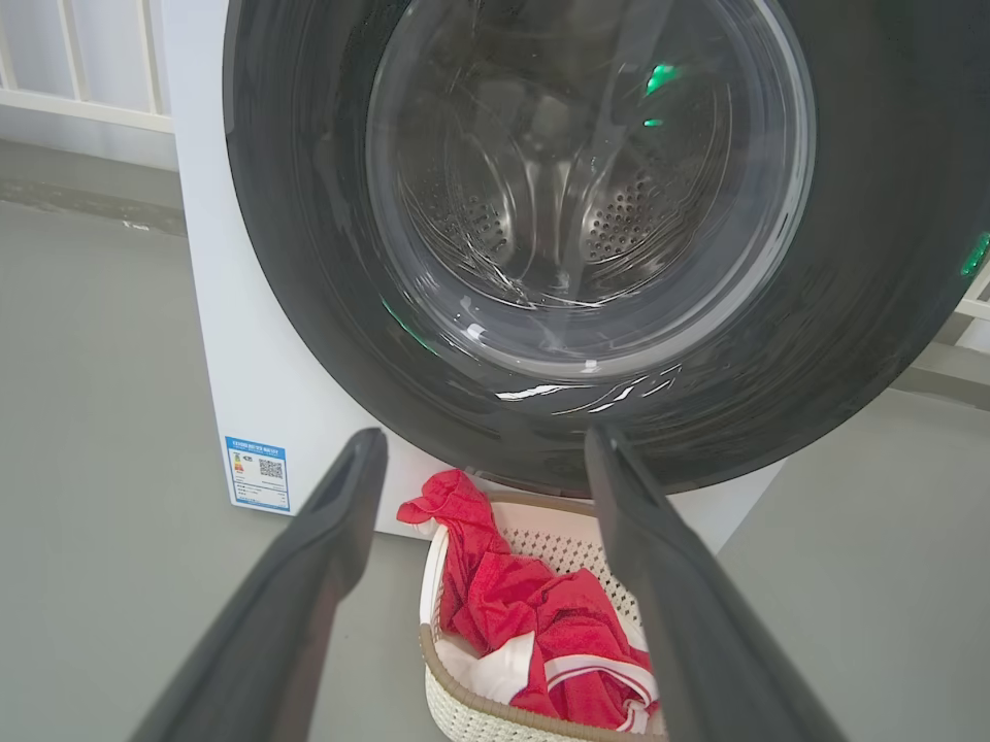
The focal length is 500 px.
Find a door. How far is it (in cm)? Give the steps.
Pixel: (909, 258)
Edges: (254, 248), (986, 248)
Size in the image = 986 - 254 = 732 px
True size: about 50.0 cm
Depth = focal length * true size / size in the image = 500 * 50.0 / 732 = 34.2 cm
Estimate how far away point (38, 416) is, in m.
0.726
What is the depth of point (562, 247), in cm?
45.2
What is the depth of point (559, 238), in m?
0.447
